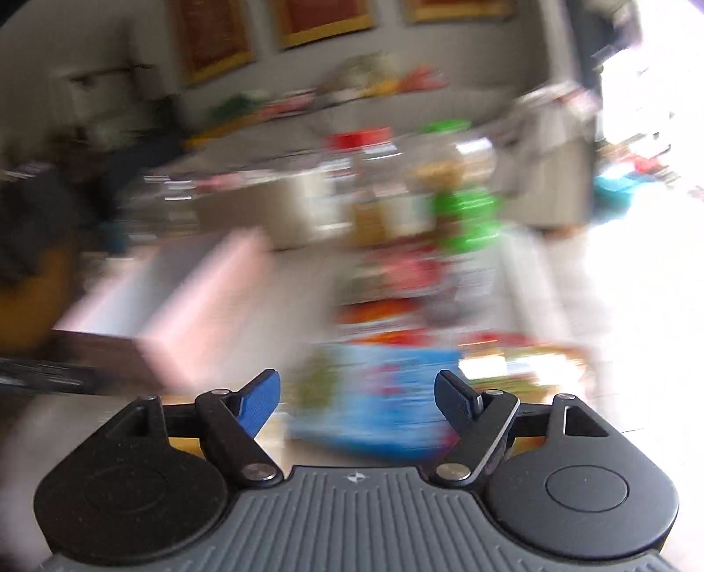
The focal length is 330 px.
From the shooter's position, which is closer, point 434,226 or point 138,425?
point 138,425

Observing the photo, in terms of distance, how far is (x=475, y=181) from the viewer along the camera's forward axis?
354 millimetres

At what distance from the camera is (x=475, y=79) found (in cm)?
171.7

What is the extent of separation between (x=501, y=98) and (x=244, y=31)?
190.0 centimetres

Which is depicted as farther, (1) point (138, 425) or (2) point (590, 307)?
(2) point (590, 307)

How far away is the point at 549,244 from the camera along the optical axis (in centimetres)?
134.9

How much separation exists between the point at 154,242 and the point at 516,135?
147.9 cm

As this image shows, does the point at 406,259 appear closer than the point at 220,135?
Yes

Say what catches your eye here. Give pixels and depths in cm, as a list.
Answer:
- blue packet (387,396): 20.4 cm

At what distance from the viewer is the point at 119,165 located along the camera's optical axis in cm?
168.7

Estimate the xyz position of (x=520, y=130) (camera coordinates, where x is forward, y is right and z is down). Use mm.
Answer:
(1234, 761, -715)

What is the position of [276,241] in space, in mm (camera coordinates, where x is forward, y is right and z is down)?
(460, -107, -64)

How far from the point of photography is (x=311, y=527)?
4.0 centimetres

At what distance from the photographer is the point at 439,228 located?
37.8 cm

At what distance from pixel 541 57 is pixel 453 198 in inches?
74.32

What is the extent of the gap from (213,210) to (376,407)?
39.9 cm

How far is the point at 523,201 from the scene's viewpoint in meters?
1.354

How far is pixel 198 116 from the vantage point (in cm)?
226.7
